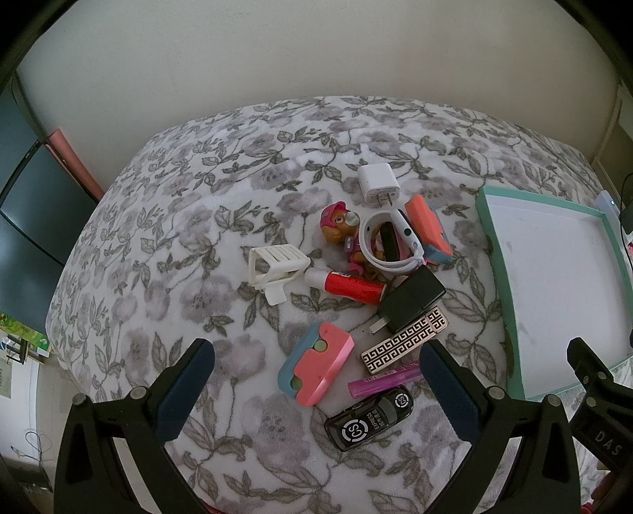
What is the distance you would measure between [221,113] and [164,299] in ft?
1.697

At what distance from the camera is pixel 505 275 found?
175 mm

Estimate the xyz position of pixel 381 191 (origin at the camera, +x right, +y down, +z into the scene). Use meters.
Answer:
(0.073, -0.089, 0.252)

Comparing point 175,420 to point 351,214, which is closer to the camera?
point 175,420

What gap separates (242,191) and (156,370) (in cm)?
25.3

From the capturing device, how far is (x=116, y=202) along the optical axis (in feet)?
1.394

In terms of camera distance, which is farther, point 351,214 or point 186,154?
point 186,154

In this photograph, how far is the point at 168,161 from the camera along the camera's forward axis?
0.439m

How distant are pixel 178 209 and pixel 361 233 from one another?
0.302m

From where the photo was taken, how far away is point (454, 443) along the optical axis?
14.3cm

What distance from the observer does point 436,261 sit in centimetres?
21.2

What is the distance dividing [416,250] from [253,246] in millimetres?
177

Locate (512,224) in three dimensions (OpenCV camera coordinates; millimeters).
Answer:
(237, -58, 219)

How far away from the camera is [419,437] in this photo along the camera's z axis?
6.05 inches

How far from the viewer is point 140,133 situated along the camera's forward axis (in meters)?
0.604

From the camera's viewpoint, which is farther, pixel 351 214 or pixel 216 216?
pixel 216 216

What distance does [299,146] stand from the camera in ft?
1.138
